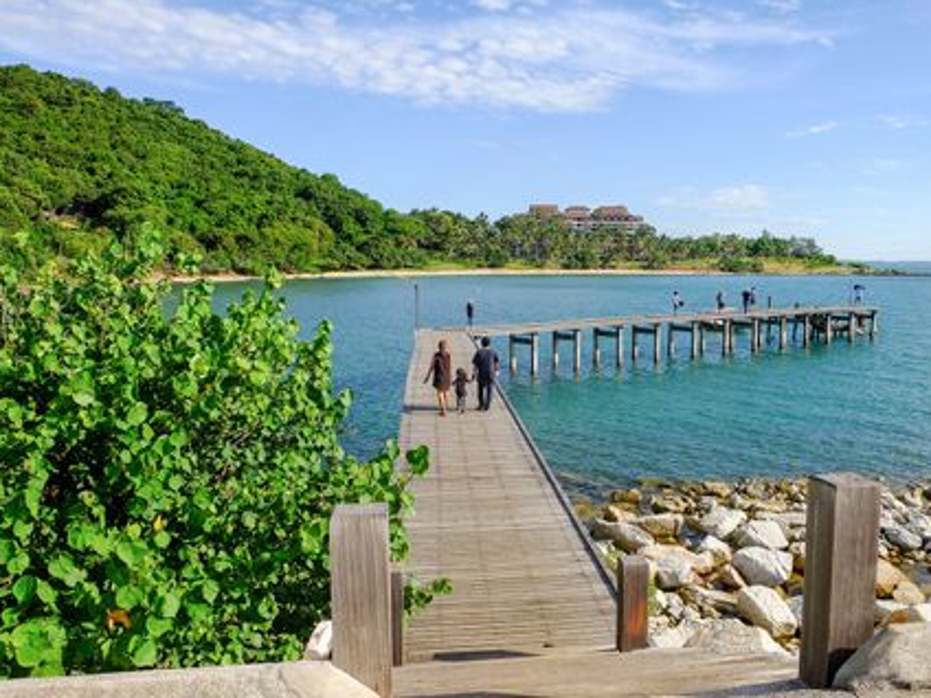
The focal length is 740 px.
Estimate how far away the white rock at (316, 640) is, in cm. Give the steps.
Edges: (321, 620), (319, 660)
Real size ≈ 23.3 cm
Apparent size = sqrt((321 - 319)^2 + (660 - 620)^2) = 40 px
Depth = focal length * real size / apparent size = 740 * 23.3 / 40 = 431.1 cm
